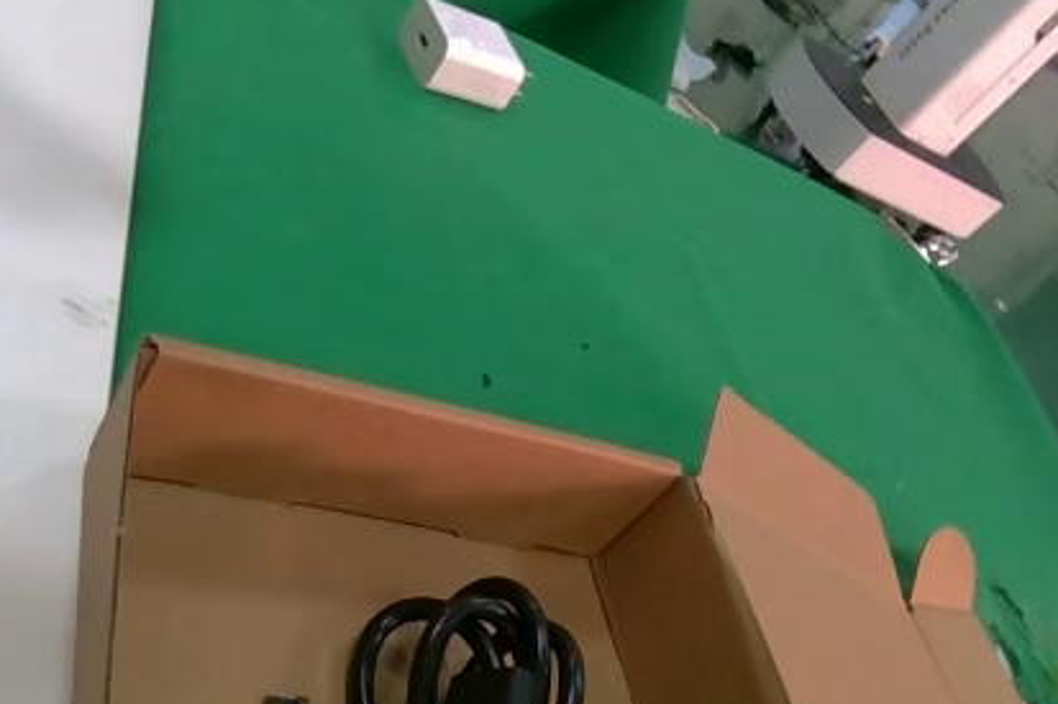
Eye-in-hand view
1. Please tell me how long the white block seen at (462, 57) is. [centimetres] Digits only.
6.7
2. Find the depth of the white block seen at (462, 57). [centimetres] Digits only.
49.8
